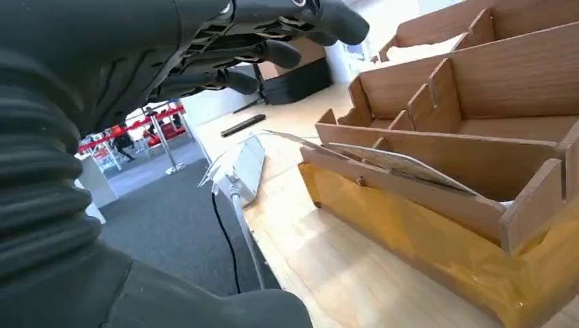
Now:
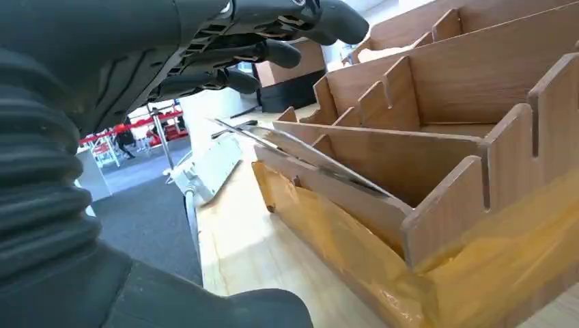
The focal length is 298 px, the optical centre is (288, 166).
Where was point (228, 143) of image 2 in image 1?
[253, 143]
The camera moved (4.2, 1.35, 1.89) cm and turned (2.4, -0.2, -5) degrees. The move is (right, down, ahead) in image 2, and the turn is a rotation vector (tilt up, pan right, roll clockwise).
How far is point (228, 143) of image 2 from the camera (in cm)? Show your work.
Match in image 1: (253, 143)
Lens distortion: small
Without the rotation = (253, 143) rotated by (-2.4, 0.2, 5) degrees = (256, 153)
Disparity in x = 256 − 228 = 28 px
Pixels from centre = 256 − 288 = -32 px
Depth = (focal length × move right − pixels from centre × move ahead) / disparity = (298 × 4.2 − (-32) × 1.89) / 28 = (1251.6 − (-60.48)) / 28 = 1312.08 / 28 = 46.9 cm
